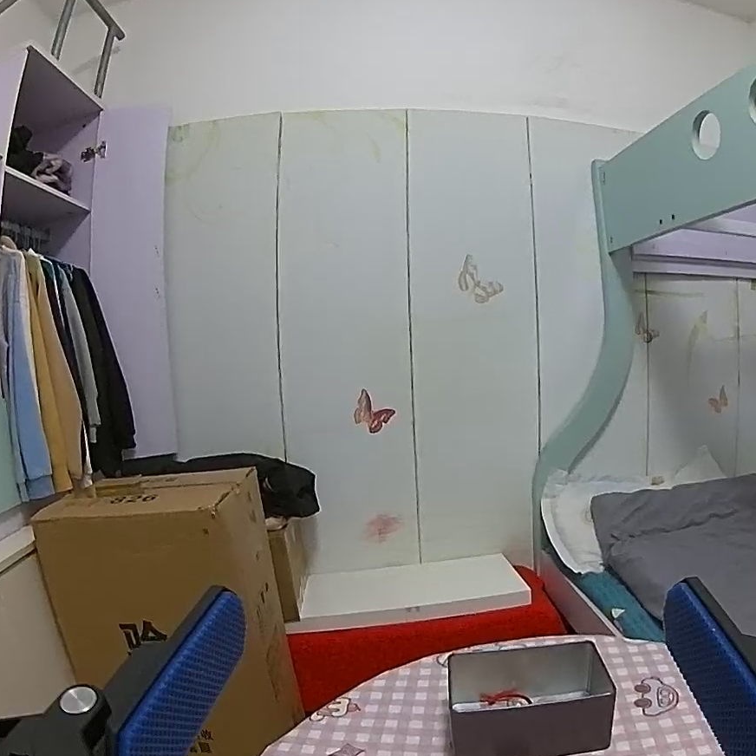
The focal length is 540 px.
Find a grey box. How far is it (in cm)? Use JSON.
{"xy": [564, 681], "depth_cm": 50.1}
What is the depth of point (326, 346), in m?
1.55
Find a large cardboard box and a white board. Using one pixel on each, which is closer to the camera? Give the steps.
Large cardboard box: at (285, 532), depth ≈ 131.0 cm
White board: at (473, 302), depth ≈ 160.8 cm
Depths: 131.0 < 160.8
Closer to the camera: large cardboard box
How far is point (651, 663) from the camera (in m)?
0.54
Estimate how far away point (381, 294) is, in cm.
155.8
